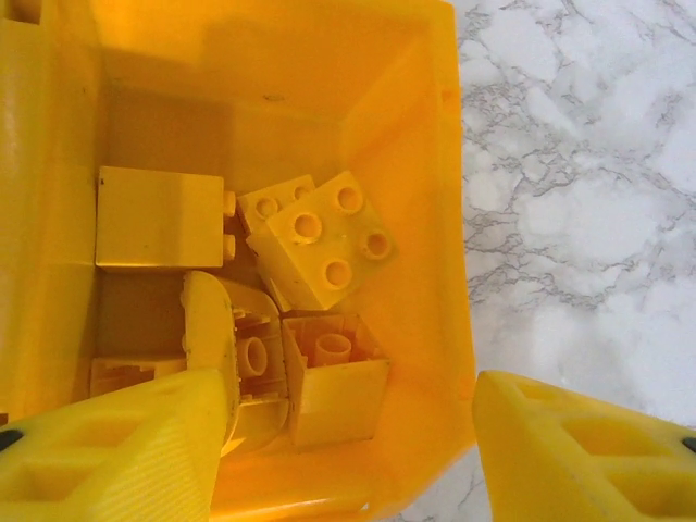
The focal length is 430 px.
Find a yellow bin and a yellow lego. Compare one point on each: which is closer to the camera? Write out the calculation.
Yellow bin: at (257, 95), depth ≈ 17.4 cm
Yellow lego: at (327, 241), depth ≈ 13.8 cm
Comparison: 13.8 < 17.4
Closer to the camera: yellow lego
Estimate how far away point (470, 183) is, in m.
0.232
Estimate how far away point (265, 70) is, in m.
0.157
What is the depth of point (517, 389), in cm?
8.0
